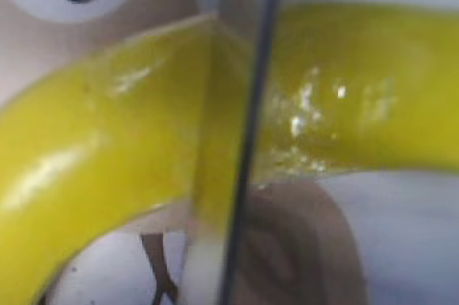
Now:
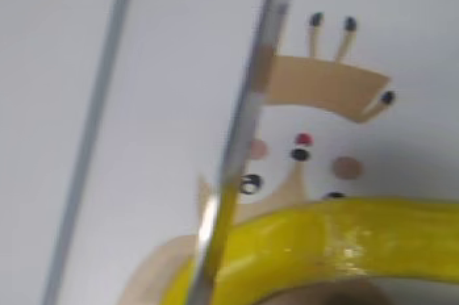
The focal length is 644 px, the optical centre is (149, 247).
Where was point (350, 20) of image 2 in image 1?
out of view
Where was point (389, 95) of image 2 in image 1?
out of view
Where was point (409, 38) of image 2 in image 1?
out of view
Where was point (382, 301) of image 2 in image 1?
[324, 212]
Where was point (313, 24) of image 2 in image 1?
out of view
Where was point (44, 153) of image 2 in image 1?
out of view
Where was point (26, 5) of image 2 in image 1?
out of view
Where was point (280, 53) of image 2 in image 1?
out of view
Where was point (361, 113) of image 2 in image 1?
out of view
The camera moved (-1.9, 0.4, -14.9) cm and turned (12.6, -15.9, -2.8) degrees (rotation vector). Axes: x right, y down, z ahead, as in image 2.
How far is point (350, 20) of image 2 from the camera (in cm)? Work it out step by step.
In image 1: out of view, so can't triangulate
Estimated depth ≈ 30.0 cm
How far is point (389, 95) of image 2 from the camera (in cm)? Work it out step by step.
In image 1: out of view, so can't triangulate
Estimated depth ≈ 29.4 cm
